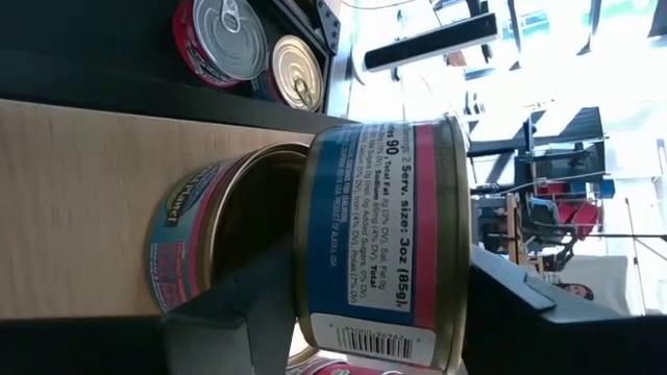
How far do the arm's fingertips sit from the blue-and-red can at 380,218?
3cm.
